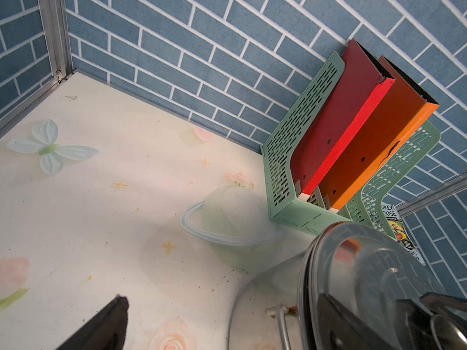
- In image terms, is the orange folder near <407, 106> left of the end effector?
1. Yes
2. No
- 2
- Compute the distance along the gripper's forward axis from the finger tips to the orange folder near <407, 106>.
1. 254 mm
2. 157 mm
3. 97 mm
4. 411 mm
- 1
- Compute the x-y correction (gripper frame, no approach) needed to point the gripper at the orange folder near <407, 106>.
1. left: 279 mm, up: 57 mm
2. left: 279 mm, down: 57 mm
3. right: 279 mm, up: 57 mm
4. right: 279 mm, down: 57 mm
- 3
